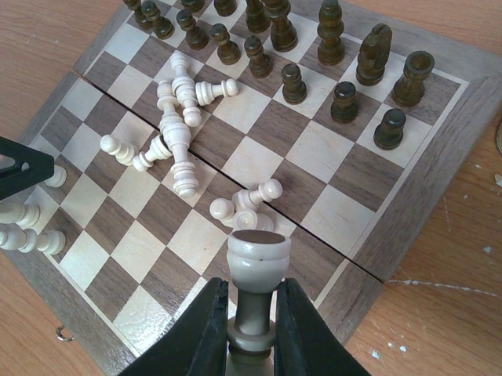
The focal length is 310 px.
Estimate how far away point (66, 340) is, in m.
0.20
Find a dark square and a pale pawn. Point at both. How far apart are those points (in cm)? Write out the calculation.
Dark square: pixel (112, 287), depth ~ 19.9 cm
Pale pawn: pixel (206, 92), depth ~ 20.2 cm
Difference in the image plane ~ 14.2 cm
Depth difference = 20.2 - 19.9 = 0.3 cm
Straight-line distance = sqrt(difference in the image plane**2 + depth difference**2) = sqrt(14.2**2 + 0.3**2) = 14.2 cm
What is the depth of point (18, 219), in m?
0.22
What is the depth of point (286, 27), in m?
0.19
